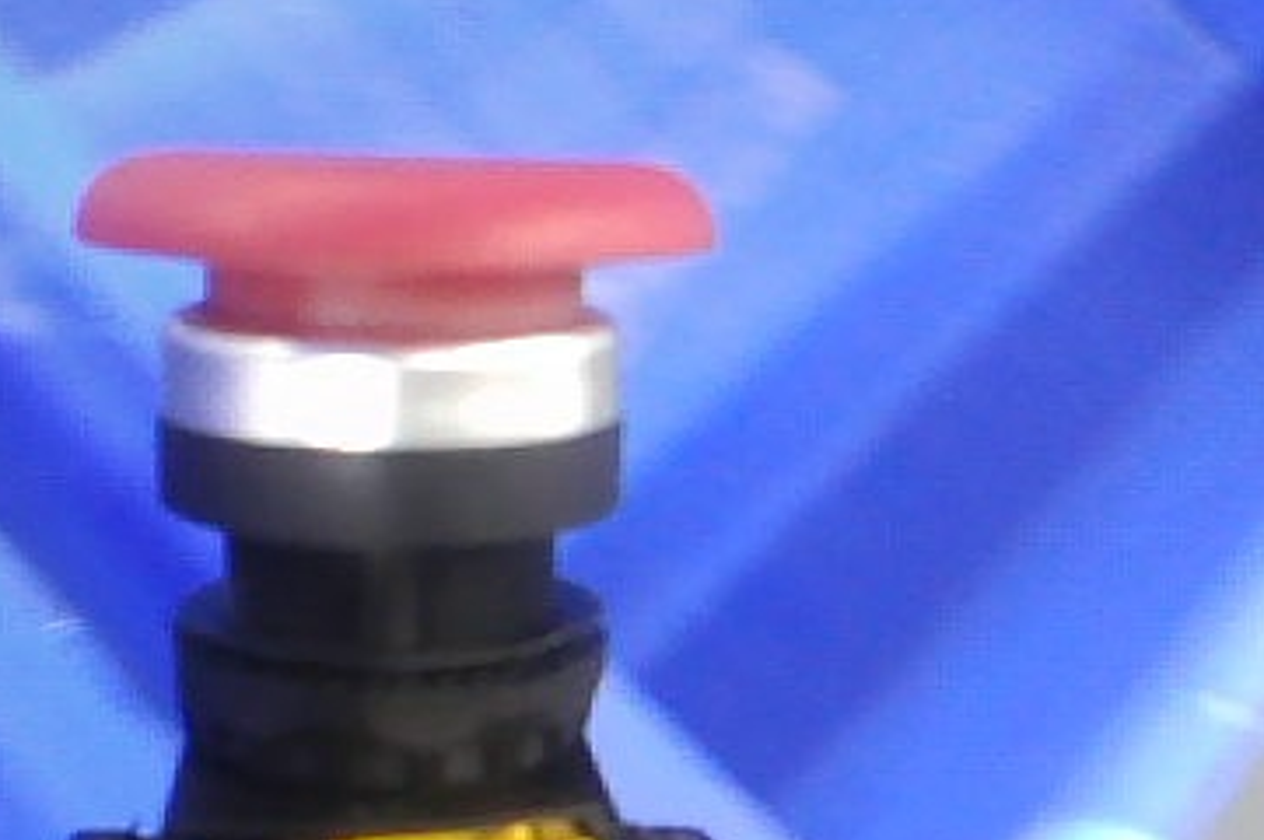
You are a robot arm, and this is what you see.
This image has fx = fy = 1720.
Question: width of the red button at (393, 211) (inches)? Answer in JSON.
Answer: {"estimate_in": 0.4}

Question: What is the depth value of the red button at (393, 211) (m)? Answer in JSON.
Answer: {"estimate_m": 0.095}

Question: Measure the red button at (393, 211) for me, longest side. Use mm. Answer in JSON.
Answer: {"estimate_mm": 37}

